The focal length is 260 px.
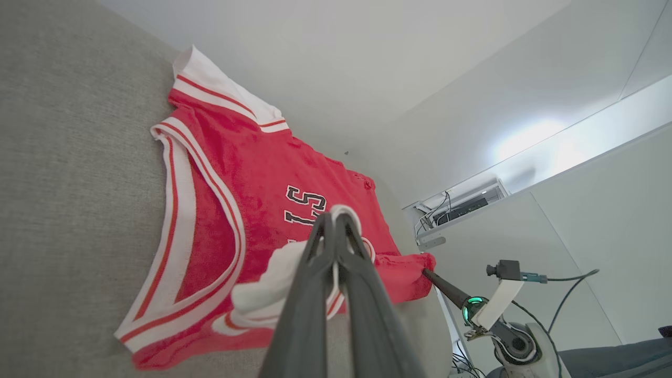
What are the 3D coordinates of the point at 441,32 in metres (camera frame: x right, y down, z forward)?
(0.219, -0.306, 0.522)

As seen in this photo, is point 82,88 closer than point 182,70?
Yes

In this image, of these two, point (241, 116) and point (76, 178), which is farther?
point (241, 116)

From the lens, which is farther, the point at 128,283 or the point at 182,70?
the point at 182,70

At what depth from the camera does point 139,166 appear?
184 mm

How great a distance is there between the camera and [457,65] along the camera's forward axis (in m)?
0.615

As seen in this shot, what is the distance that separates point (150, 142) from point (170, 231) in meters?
0.074

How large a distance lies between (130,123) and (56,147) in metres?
0.051

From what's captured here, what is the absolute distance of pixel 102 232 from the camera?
150mm

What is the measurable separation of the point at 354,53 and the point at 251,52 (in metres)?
0.193

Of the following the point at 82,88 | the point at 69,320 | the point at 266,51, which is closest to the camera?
the point at 69,320

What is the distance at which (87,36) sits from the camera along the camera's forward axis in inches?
7.97

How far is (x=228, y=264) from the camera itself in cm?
20.4

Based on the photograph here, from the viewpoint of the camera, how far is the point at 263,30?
1.357 feet

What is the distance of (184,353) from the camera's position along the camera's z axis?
15.7cm

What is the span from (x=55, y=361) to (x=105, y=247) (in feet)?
0.195

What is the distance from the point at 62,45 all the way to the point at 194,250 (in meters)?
0.184

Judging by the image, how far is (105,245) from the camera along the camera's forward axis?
0.149 meters

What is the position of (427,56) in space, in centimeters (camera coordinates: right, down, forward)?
(20.5, -27.7, 56.7)

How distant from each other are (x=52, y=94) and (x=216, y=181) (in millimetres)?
121

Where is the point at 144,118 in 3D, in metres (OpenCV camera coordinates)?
(-0.152, -0.051, 0.205)

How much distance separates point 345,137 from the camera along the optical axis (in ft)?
2.404

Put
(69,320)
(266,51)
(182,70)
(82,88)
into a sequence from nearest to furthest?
(69,320) < (82,88) < (182,70) < (266,51)
